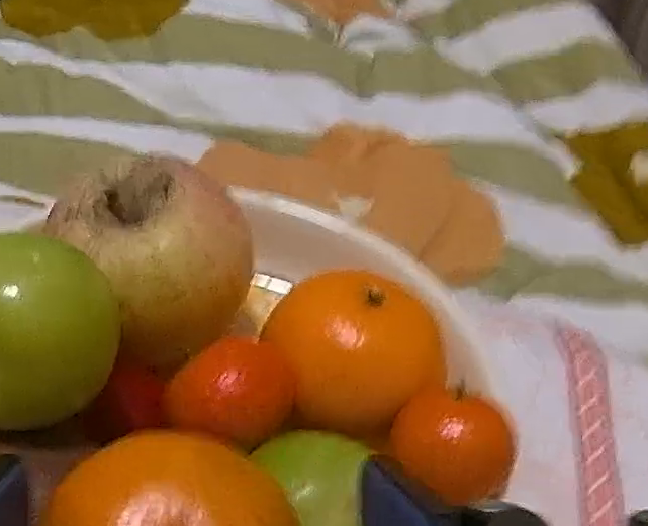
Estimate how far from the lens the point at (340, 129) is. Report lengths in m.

0.754 metres

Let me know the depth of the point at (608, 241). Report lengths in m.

0.700 metres

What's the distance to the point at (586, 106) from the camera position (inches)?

35.6 inches

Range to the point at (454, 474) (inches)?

7.9 inches

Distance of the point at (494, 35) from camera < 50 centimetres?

No

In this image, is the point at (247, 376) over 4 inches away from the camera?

Yes

